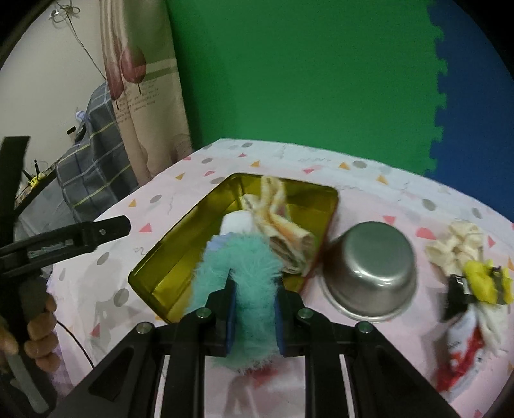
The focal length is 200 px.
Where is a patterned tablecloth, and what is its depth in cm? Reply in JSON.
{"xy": [119, 260], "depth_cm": 27.9}
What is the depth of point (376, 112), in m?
0.308
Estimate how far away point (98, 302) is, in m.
0.219
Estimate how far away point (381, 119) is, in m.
0.308
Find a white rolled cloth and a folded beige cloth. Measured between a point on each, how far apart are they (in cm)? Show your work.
White rolled cloth: pixel (236, 223), depth ≈ 25.1 cm
Folded beige cloth: pixel (279, 222), depth ≈ 19.8 cm
Offset in the image plane ≈ 4.8 cm
Depth offset = 25.1 − 19.8 = 5.3 cm
Straight-line distance = √(offset in the image plane² + depth offset²) = √(4.8² + 5.3²) = 7.2 cm
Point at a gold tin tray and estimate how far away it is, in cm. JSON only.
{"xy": [180, 254], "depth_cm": 25.9}
